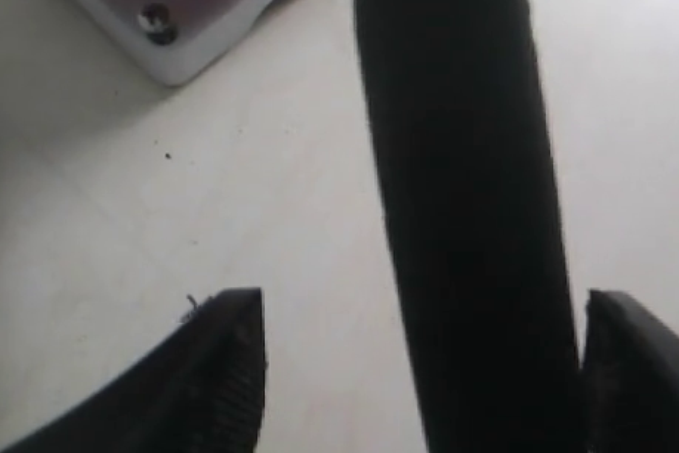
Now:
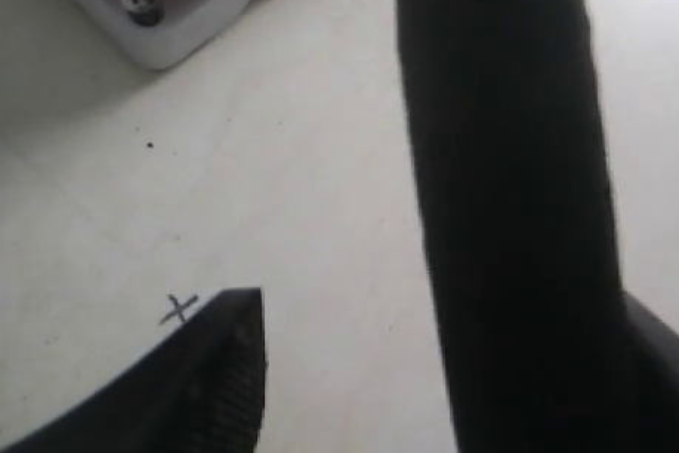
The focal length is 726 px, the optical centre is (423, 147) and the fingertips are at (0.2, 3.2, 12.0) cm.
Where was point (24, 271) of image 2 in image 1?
[56, 275]
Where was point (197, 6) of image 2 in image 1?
[208, 25]
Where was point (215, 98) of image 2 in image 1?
[227, 110]
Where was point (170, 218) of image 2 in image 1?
[188, 224]
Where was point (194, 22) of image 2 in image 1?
[205, 40]
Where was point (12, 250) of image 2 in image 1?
[46, 255]
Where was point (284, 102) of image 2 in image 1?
[291, 113]
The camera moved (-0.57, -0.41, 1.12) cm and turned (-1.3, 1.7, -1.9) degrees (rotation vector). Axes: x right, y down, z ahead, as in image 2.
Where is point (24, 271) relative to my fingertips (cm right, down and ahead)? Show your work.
In image 1: (56, 275)
Lens distortion: small
With the camera's turn undone = (56, 275) rotated by (1.3, -1.7, 1.9) degrees = (26, 247)
Shift in y = 247 - 271 = -24 px
Pixels from centre = 247 - 147 = 100 px
Depth = (focal length × move down - pixels from centre × move ahead) / shift = (726 × (-0.41) - 100 × 1.12) / (-24) = (-297.66 - 112) / (-24) = -409.66 / (-24) = 17.1 cm
Right of the camera = (x - centre x) × depth / focal length = (24 - 423) × 17.1 / 726 = -9.4 cm
Down from the camera = (y - centre y) × depth / focal length = (271 - 147) × 17.1 / 726 = 2.9 cm
Offset = (right, down, depth) - fingertips = (-9.4, 2.9, 17.1) - (0.2, 3.2, 12.0) = (-9.6, -0.3, 5.1) cm
Would closing now pinch that exact spot? no
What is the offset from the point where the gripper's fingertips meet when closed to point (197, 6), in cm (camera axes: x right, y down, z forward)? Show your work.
In image 1: (208, 25)
Lens distortion: small
With the camera's turn undone = (208, 25) rotated by (1.3, -1.7, 1.9) degrees = (188, -1)
Shift in x = 188 - 197 = -9 px, too small to triangulate
Estimated depth ≈ 17.9 cm
Right of the camera = (x - centre x) × depth / focal length = (197 - 423) × 17.9 / 726 = -5.6 cm
Down from the camera = (y - centre y) × depth / focal length = (6 - 147) × 17.9 / 726 = -3.5 cm
Offset = (right, down, depth) - fingertips = (-5.6, -3.5, 17.9) - (0.2, 3.2, 12.0) = (-5.8, -6.7, 5.9) cm
Would closing now pinch that exact spot? no
